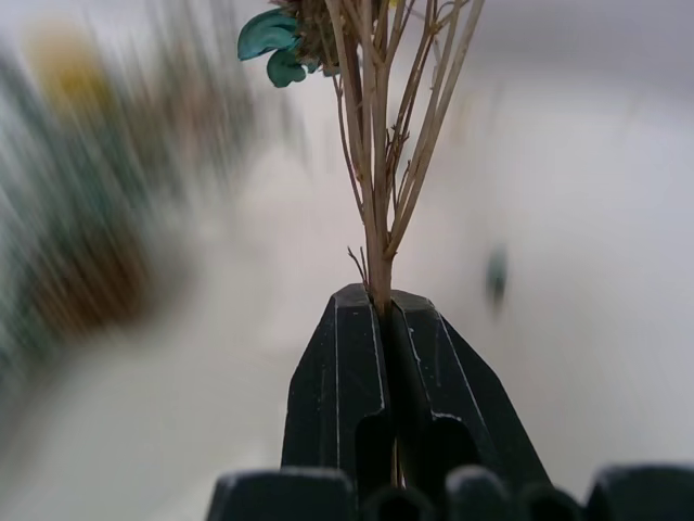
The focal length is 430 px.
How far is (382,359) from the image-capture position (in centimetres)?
6.9

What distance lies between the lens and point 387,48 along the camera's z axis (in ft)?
0.289

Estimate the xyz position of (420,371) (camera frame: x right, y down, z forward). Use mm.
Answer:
(12, 17, 67)

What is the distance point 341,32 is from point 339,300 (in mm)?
54

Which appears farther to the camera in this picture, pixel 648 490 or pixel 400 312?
pixel 400 312

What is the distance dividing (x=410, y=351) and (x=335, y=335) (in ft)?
0.042

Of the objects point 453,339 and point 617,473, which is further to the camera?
point 453,339

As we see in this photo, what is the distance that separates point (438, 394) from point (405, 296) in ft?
0.088

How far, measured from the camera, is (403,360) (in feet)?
0.234

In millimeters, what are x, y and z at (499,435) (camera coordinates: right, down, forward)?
(22, 25, 60)

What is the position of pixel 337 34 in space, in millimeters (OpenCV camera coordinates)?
(-1, -46, 87)

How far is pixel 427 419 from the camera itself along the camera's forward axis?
61 millimetres

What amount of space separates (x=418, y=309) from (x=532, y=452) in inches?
1.19

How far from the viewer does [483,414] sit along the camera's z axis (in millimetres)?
62

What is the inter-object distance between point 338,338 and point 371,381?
0.011m

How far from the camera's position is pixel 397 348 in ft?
0.247

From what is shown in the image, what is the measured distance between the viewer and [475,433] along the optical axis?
6.0cm

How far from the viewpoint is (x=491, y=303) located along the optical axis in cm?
19.8

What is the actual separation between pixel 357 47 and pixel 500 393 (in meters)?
0.071

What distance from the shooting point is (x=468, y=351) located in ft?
0.235
